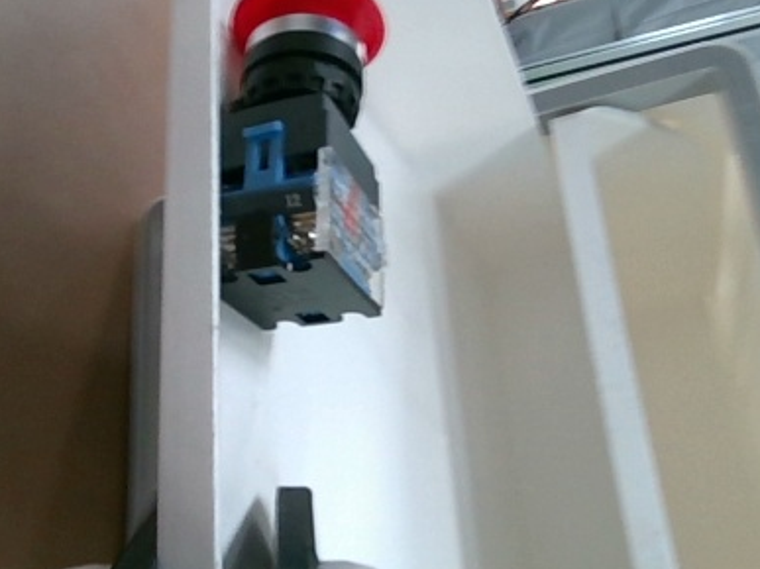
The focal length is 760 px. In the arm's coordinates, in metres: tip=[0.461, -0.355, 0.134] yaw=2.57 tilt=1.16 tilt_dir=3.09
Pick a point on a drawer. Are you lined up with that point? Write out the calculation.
Drawer: at (195, 256)
Where the gripper would land if lowered straight down: (233, 533)
Gap right in the picture ≈ -0.041 m
Gap up in the picture ≈ 0.047 m
Picture right, in the arm's axes = (cos(yaw), sin(yaw)) = (cos(2.57), sin(2.57)) = (-0.841, 0.541)
Picture up, in the arm's axes = (-sin(yaw), cos(yaw)) = (-0.541, -0.841)
Move = gap right × picture right + gap up × picture up = -0.041 × (-0.841, 0.541) + 0.047 × (-0.541, -0.841) = (0.009, -0.062) m
Goal = tip + move = (0.461, -0.355) + (0.009, -0.062) = (0.470, -0.417) m
Length of the move = √(0.009² + (-0.062)²) = 0.063 m
Lined up (within 0.02 m)? 0.063 ≥ 0.02, so no
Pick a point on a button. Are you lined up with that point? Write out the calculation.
Button: at (303, 159)
Where the gripper would land if lowered straight down: (233, 533)
Gap right in the picture ≈ -0.022 m, after correcting for the viewing angle (in raw pixels, the point is right of the landing spot)
Gap up in the picture ≈ 0.074 m
Picture right, in the arm's axes = (cos(yaw), sin(yaw)) = (cos(2.57), sin(2.57)) = (-0.841, 0.541)
Picture up, in the arm's axes = (-sin(yaw), cos(yaw)) = (-0.541, -0.841)
Move = gap right × picture right + gap up × picture up = -0.022 × (-0.841, 0.541) + 0.074 × (-0.541, -0.841) = (-0.022, -0.074) m
Goal = tip + move = (0.461, -0.355) + (-0.022, -0.074) = (0.439, -0.429) m
Length of the move = √((-0.022)² + (-0.074)²) = 0.077 m
Lined up (within 0.02 m)? 0.077 ≥ 0.02, so no
